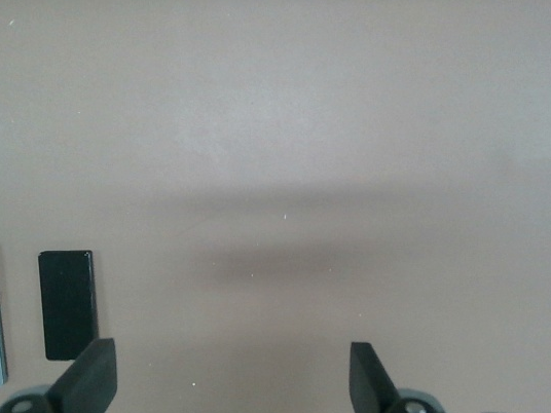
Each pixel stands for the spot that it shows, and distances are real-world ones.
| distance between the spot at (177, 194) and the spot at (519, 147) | 468 millimeters. |
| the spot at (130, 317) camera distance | 555 millimeters. |
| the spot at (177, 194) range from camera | 537 millimeters. |
